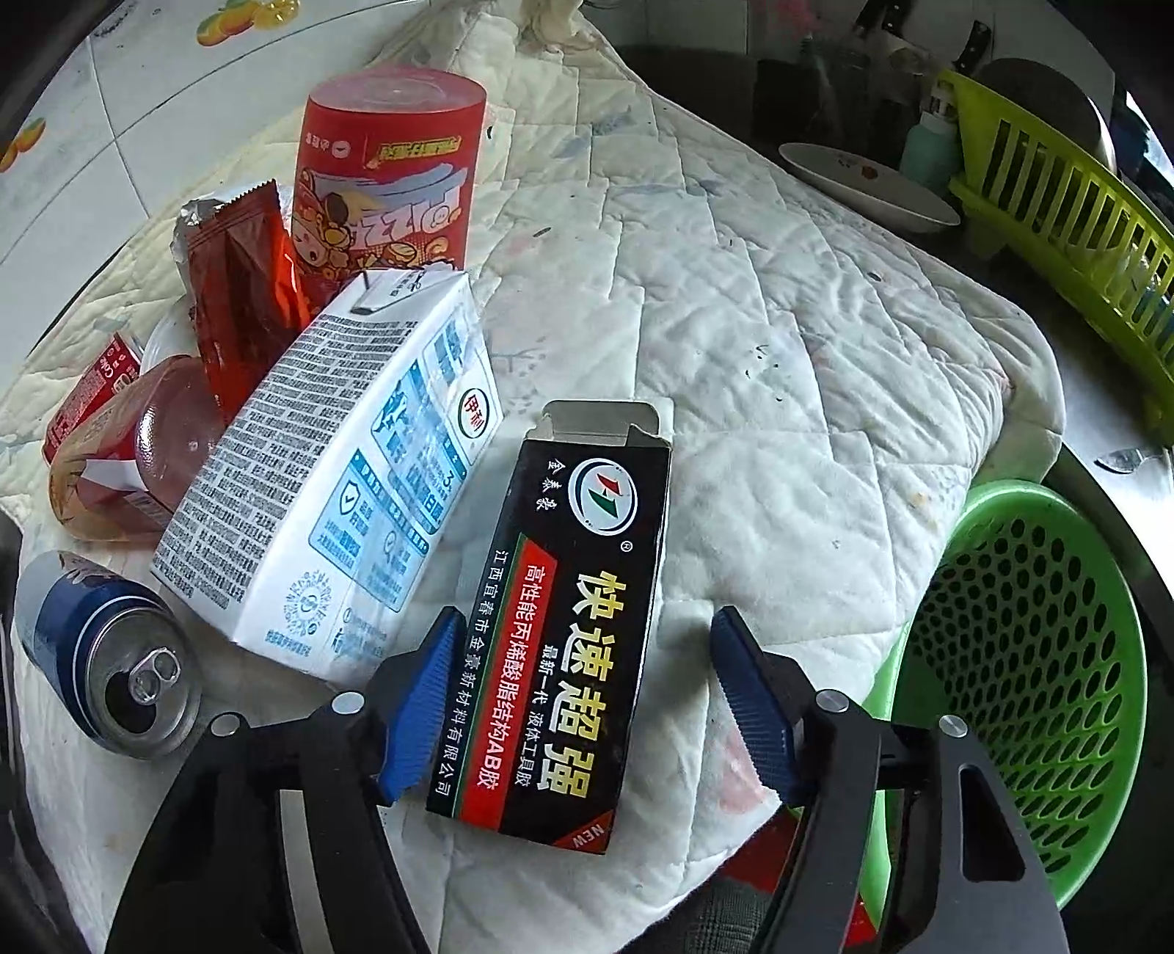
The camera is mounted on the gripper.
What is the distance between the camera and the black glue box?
10.3 centimeters.
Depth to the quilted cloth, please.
16.8 centimeters.
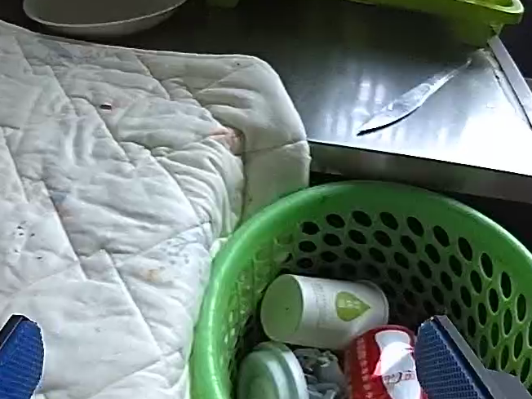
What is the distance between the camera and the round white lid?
34.7 centimeters.
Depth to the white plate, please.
54.2 centimeters.
